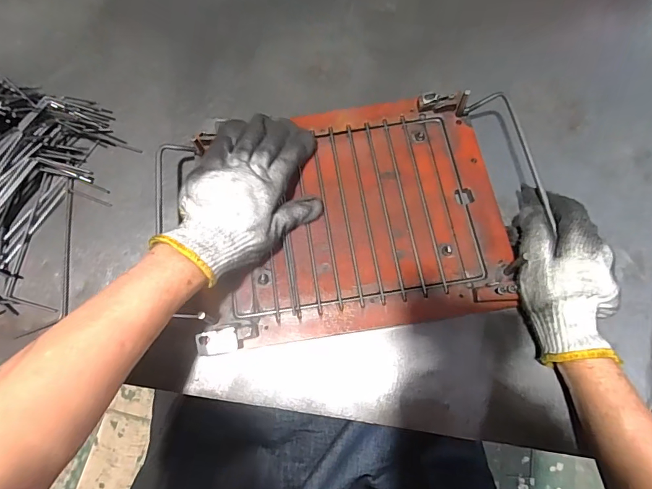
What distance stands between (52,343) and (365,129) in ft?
1.126

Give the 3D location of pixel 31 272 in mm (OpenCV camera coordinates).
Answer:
(-308, 29, 417)

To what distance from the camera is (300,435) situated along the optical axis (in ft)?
1.801

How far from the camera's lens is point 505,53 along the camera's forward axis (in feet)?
1.607

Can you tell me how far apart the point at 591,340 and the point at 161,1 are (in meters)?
0.637

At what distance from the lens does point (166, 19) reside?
53.3 cm

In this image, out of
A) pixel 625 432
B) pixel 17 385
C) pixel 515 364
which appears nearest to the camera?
pixel 17 385

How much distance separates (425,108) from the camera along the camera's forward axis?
43.4 cm

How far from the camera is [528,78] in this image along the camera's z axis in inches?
18.73

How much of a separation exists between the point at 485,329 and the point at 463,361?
3.6 cm

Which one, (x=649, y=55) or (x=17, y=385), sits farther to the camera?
(x=649, y=55)

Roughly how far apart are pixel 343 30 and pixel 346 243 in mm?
292

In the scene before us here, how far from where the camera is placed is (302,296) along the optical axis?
1.253 feet

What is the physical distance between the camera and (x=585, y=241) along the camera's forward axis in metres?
0.325

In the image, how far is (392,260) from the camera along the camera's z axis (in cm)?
39.0

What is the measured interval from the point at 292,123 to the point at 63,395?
0.317m

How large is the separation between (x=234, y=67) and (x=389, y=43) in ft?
0.646

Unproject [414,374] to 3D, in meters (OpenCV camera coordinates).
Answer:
(0.082, 0.120, 0.365)

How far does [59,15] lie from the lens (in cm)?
54.7

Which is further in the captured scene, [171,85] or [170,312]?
[171,85]

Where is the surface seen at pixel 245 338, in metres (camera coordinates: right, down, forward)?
(-0.073, 0.085, 0.361)

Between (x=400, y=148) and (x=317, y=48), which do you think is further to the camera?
(x=317, y=48)

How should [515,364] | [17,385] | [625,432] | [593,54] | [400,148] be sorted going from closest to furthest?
1. [17,385]
2. [625,432]
3. [515,364]
4. [400,148]
5. [593,54]
